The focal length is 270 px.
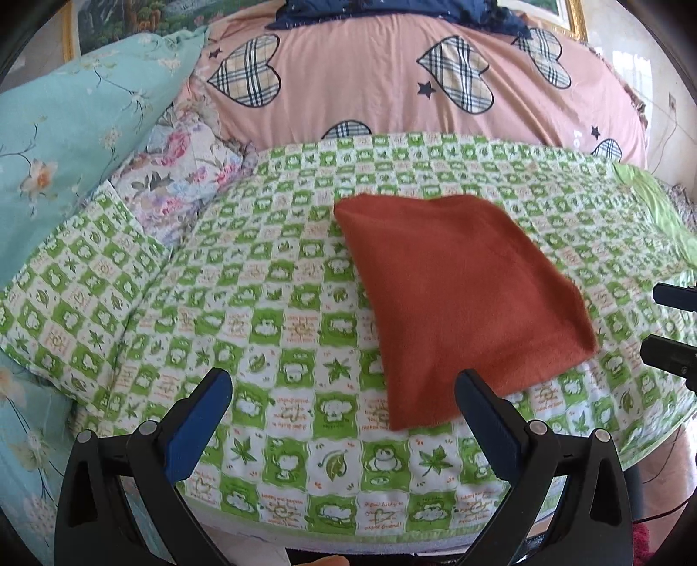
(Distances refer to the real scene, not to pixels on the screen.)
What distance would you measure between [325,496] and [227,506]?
0.09 m

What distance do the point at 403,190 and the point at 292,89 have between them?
1.200 ft

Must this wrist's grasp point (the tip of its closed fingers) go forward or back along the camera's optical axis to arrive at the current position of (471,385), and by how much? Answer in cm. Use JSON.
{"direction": "back", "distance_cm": 3.5}

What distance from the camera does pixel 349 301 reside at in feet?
1.04

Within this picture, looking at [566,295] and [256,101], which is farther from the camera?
[256,101]

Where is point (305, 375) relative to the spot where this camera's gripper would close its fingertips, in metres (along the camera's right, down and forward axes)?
(-0.037, 0.048, 0.126)

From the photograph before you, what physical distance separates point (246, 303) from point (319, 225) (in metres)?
0.19

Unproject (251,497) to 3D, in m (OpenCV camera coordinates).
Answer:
(-0.079, 0.176, 0.171)

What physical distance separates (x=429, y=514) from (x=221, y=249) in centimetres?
46.4

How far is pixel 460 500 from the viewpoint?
0.15 metres

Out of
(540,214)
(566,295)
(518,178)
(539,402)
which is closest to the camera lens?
(539,402)

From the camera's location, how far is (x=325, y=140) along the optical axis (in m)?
0.57

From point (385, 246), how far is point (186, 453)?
281 mm

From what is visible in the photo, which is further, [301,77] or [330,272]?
[301,77]

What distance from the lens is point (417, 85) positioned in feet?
1.52

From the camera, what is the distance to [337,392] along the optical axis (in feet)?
0.78

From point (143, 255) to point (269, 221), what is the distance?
0.25 meters

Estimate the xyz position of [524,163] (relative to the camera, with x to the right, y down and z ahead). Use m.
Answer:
(0.445, -0.316, 0.488)

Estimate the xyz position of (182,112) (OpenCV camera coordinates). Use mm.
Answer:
(-409, -458, 479)

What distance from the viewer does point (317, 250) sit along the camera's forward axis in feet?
1.27

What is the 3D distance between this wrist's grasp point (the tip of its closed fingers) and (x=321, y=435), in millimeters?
120

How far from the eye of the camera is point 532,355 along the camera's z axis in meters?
0.20

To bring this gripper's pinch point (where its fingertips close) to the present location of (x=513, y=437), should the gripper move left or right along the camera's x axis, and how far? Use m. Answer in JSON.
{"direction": "right", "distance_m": 0.053}

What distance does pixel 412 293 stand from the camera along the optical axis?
0.834 feet

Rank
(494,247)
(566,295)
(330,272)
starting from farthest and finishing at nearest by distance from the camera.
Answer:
(330,272), (494,247), (566,295)

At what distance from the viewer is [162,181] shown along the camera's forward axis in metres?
0.44
